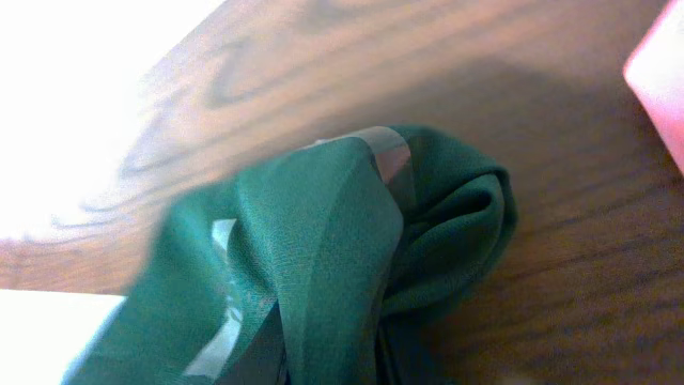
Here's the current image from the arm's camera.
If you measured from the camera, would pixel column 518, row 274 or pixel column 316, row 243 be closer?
pixel column 316, row 243
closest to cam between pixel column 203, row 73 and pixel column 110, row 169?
pixel column 203, row 73
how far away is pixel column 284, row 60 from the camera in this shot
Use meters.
0.201
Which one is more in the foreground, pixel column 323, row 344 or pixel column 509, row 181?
pixel column 323, row 344
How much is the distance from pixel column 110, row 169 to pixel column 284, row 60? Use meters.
0.237
